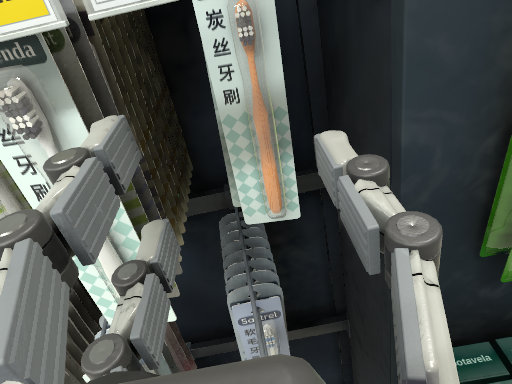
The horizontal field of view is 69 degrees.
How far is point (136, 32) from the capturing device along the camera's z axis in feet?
1.116

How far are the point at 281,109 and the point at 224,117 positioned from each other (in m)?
0.047

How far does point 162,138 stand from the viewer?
14.27 inches

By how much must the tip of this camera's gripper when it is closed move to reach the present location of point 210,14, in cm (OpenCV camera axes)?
(-2.4, -12.6, 10.9)

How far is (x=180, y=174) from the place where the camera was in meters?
0.410

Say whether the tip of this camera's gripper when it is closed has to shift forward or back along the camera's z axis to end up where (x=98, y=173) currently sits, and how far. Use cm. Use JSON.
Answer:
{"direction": "back", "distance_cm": 3.6}

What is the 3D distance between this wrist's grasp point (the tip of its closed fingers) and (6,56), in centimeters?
12.9

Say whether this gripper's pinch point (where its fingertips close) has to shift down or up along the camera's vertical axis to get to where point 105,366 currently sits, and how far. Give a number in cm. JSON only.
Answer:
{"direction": "down", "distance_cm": 5.4}

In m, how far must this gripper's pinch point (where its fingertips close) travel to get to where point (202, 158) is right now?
0.399

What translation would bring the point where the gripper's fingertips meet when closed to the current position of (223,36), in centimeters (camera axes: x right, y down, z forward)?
(-1.6, -11.4, 11.8)

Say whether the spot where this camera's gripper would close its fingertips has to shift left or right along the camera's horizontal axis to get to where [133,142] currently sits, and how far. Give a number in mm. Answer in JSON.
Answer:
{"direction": "left", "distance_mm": 42}

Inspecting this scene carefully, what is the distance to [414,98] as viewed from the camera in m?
0.241

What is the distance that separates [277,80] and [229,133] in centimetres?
6.0

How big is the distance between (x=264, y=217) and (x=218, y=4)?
19.6 cm

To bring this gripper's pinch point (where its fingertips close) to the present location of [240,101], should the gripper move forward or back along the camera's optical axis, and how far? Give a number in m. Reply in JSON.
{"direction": "forward", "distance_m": 0.147}

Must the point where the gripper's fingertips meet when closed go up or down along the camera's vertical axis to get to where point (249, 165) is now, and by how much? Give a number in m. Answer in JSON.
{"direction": "up", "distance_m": 0.025}

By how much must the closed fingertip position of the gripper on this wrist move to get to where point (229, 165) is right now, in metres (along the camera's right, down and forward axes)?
(-0.018, -0.026, 0.208)

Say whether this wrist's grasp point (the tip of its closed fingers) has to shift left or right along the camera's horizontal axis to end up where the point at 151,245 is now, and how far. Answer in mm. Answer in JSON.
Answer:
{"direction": "left", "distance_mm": 38}

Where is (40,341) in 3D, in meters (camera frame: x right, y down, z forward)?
(-0.042, 0.029, 0.072)

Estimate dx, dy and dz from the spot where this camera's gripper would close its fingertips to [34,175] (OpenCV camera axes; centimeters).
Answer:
(-12.0, -1.0, 6.2)
